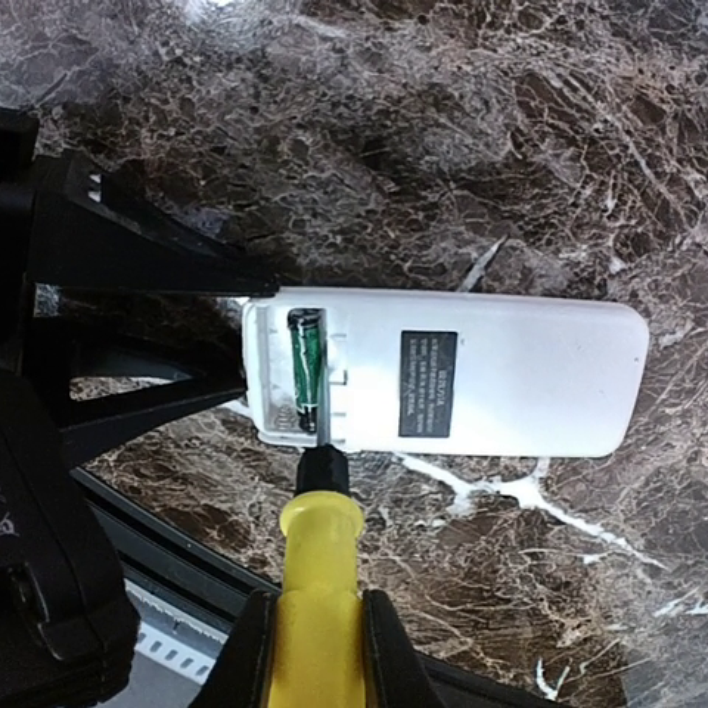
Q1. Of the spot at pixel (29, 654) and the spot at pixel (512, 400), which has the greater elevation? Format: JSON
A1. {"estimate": "spot at pixel (29, 654)"}

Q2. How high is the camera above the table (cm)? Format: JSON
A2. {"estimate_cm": 15.8}

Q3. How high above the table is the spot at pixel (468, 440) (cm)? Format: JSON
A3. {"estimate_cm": 1.8}

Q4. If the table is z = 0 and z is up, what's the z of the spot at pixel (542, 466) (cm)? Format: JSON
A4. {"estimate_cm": 0.0}

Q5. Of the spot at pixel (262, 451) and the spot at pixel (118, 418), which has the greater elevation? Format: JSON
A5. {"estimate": "spot at pixel (118, 418)"}

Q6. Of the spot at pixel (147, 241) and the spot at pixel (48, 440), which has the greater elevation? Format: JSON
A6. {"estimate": "spot at pixel (48, 440)"}

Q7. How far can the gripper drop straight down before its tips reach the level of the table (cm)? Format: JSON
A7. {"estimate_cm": 9.4}

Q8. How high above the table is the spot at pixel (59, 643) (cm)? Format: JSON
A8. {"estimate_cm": 13.3}

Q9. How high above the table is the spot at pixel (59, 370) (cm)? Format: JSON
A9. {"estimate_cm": 4.3}

